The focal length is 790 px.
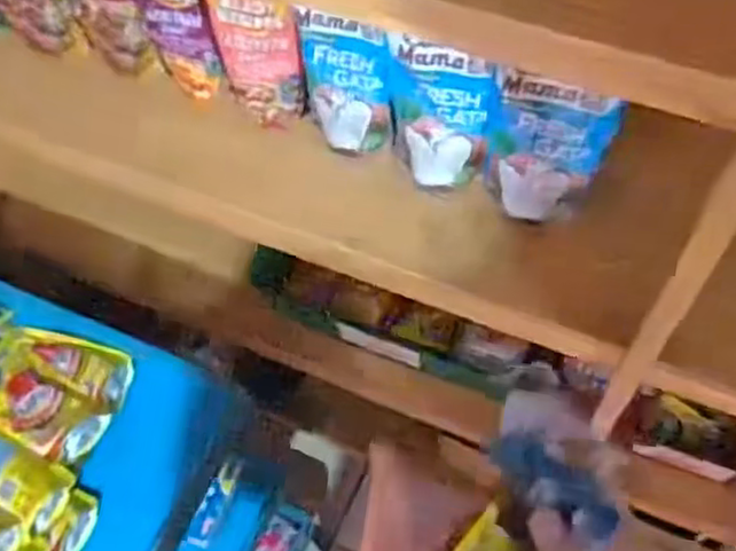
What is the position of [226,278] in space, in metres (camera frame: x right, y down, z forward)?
(-0.176, 0.007, 0.997)

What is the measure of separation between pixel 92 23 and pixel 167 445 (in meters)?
0.405

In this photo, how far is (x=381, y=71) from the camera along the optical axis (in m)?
0.629

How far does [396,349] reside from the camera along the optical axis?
92.7 centimetres

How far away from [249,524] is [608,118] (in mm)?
746

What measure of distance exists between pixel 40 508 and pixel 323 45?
1.548ft

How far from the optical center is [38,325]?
84.9 cm

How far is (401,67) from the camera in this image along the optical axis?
0.605 metres

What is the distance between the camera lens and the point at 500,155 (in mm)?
622

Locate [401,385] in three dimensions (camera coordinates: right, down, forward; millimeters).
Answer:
(41, 132, 927)

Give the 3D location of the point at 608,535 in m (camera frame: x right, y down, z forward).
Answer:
(0.132, 0.144, 0.423)

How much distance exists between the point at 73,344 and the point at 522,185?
48.8 cm

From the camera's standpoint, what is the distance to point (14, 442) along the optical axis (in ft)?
2.448

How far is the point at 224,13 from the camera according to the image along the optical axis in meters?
0.657

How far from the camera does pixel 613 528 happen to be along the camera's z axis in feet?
1.408

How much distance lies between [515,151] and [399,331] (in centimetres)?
36.2

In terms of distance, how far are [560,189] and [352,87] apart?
18.5 centimetres

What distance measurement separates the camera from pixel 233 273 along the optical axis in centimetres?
99.4
